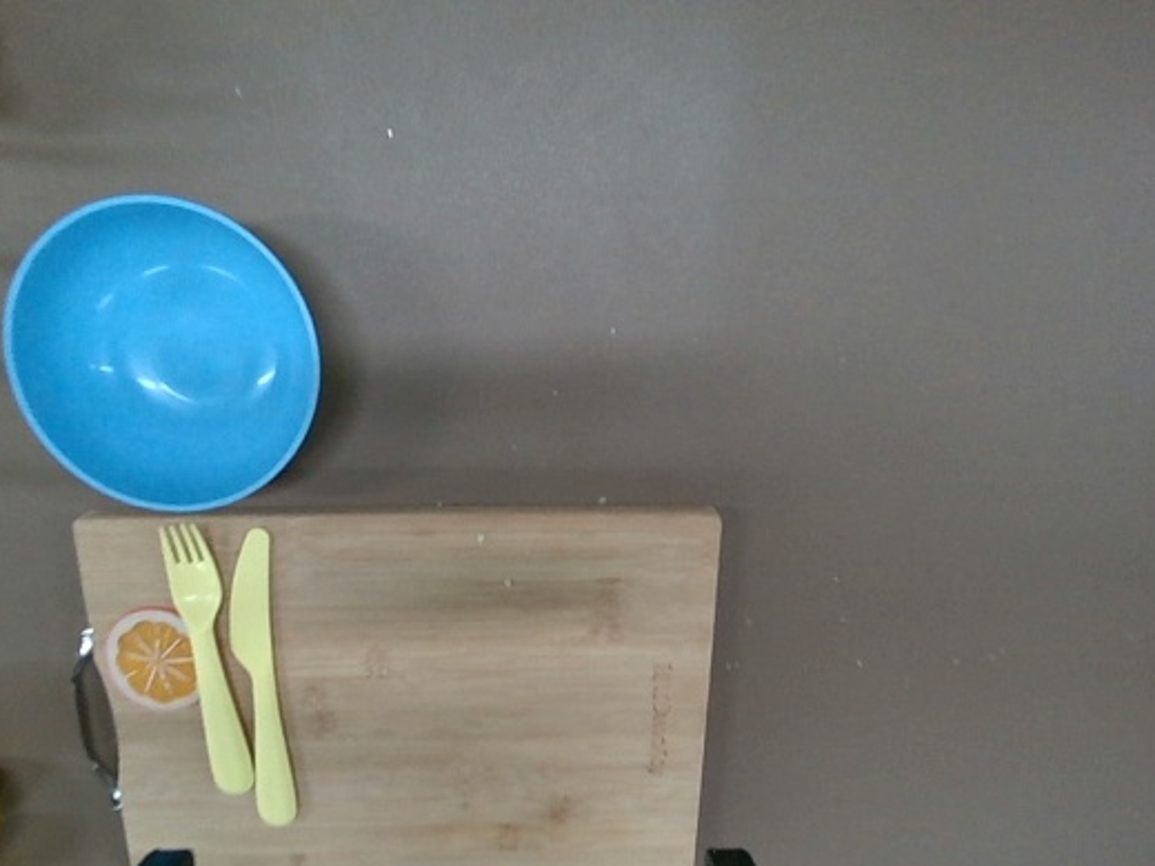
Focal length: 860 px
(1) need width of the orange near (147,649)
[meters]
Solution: 0.048 m
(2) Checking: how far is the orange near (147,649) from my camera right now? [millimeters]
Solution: 448 mm
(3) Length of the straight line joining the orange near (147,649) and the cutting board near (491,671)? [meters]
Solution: 0.181 m
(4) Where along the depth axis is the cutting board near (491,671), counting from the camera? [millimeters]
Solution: 460 mm
